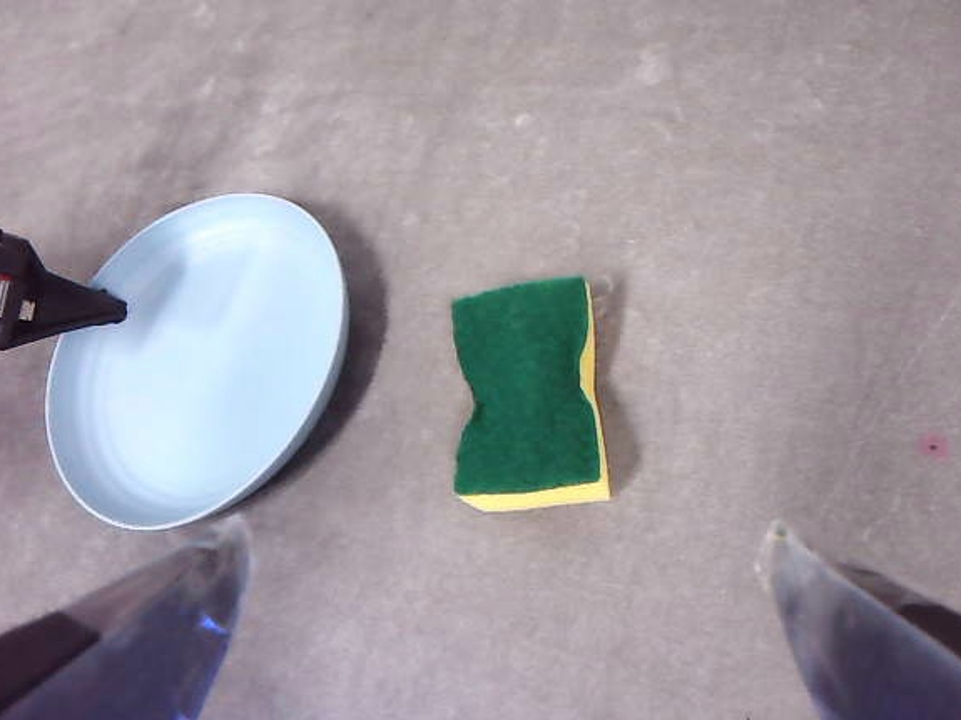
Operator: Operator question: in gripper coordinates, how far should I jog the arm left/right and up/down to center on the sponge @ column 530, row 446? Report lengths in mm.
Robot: right by 8 mm; down by 66 mm
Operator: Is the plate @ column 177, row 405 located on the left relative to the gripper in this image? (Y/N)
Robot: Y
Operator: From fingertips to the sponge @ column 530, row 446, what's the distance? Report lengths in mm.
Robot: ~195 mm
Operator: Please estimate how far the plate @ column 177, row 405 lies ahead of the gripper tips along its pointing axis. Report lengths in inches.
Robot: ~11.5 in
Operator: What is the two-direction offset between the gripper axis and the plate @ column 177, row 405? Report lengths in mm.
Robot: left by 193 mm; down by 90 mm
